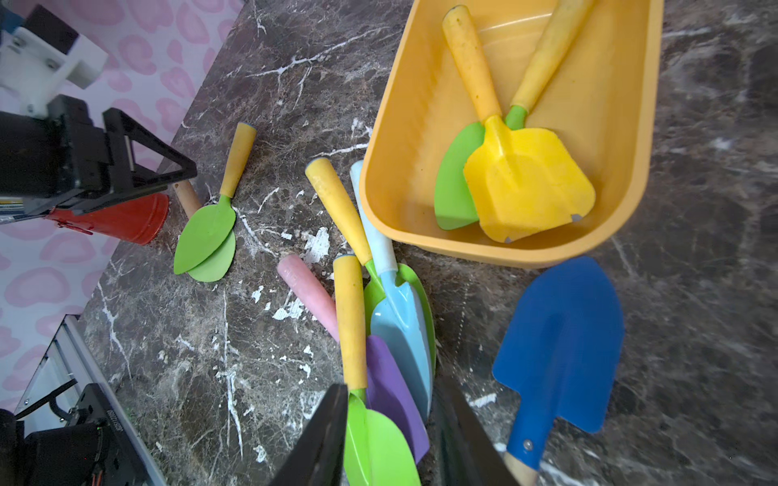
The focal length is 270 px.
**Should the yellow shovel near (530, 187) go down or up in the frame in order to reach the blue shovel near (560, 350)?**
down

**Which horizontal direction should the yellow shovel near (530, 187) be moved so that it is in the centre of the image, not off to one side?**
left

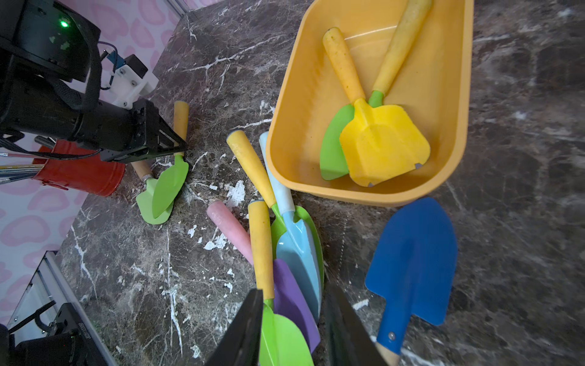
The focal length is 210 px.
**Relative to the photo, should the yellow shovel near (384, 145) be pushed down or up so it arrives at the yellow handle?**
up

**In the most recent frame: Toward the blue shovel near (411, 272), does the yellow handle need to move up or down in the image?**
down

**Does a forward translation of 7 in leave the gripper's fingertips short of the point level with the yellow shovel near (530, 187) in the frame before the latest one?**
no

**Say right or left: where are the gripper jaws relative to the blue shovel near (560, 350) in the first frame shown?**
left

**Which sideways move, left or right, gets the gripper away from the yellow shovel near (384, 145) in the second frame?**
left

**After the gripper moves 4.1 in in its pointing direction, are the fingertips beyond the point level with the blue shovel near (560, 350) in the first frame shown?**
yes

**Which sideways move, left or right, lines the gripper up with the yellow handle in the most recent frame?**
right

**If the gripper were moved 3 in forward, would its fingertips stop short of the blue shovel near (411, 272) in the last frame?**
no

